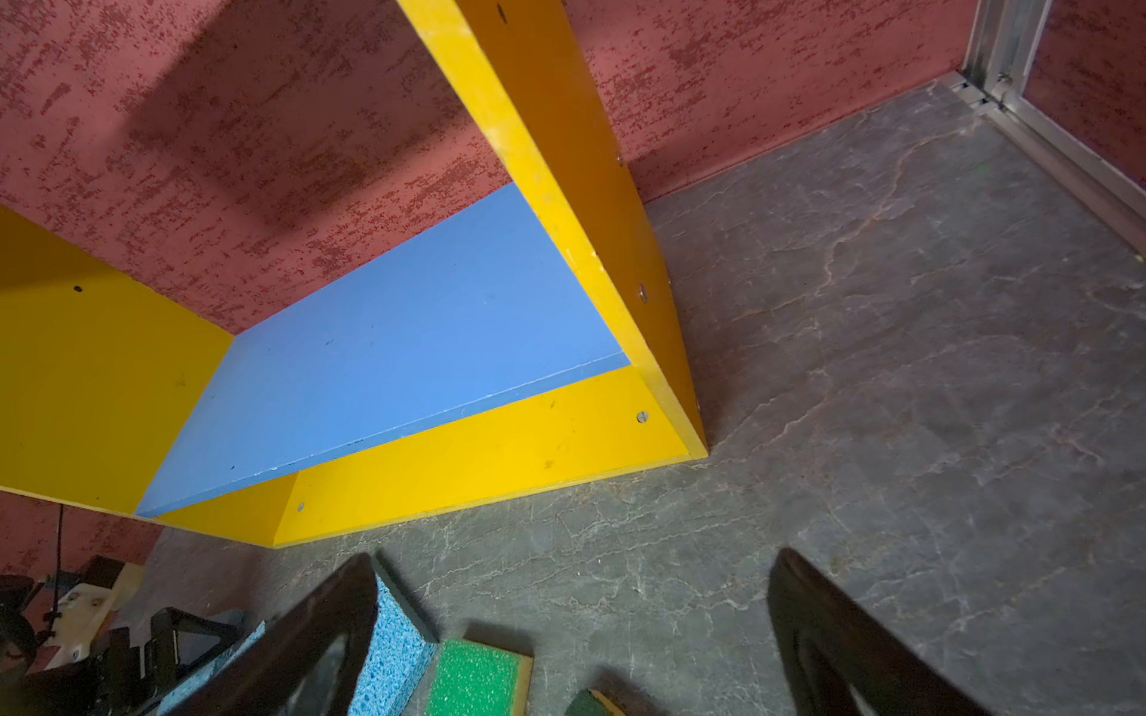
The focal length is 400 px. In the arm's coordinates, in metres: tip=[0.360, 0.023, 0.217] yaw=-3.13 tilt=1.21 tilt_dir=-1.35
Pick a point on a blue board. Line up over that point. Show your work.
Blue board: at (463, 324)
Going straight down, the gripper lands at: (730, 651)
Error right in the image ≈ -0.105 m
Error up in the image ≈ 0.165 m
Image right, in the arm's axes = (cos(yaw), sin(yaw)) = (cos(-3.13), sin(-3.13)) = (-1.000, -0.012)
Image up, in the arm's axes = (-sin(yaw), cos(yaw)) = (0.012, -1.000)
Move = error right * image right + error up * image up = -0.105 * (-1.000, -0.012) + 0.165 * (0.012, -1.000) = (0.107, -0.164) m
Goal = tip + move = (0.360, 0.023) + (0.107, -0.164) = (0.467, -0.141) m
Length of the move = sqrt(0.107^2 + (-0.164)^2) = 0.196 m
Lined up before the move (within 0.02 m)? 0.196 >= 0.02, so no
